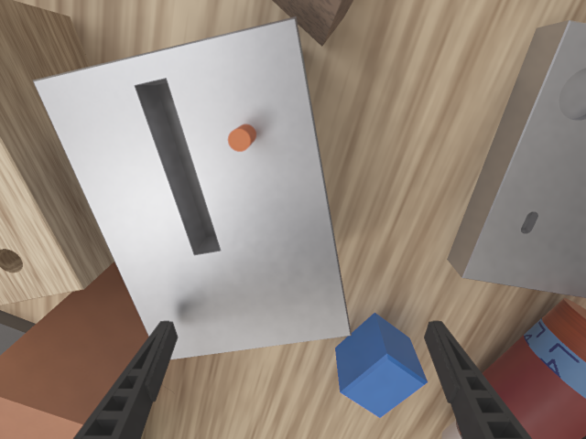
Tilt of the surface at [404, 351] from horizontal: 90°
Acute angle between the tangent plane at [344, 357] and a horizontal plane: 90°
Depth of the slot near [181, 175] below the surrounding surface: 1.3 centimetres
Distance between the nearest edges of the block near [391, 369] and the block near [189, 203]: 4.8 centimetres
